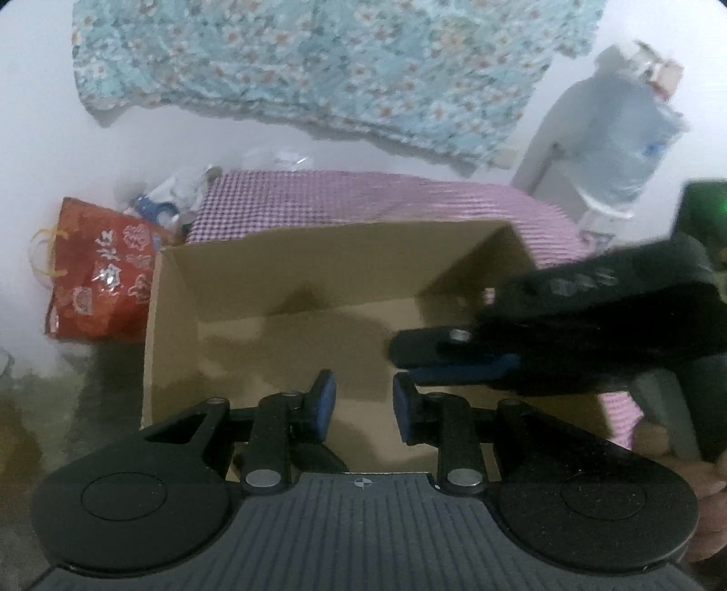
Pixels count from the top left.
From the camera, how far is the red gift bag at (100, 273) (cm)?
Approximately 51.1cm.
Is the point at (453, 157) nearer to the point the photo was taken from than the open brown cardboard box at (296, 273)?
No.
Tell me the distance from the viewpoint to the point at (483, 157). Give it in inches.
It's roughly 34.2in from the lens.
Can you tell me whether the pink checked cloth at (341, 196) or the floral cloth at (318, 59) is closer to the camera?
It's the pink checked cloth.
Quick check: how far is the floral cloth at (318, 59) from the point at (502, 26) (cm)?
45.8cm or so.
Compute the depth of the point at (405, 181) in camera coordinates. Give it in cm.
It's 46.4cm away.
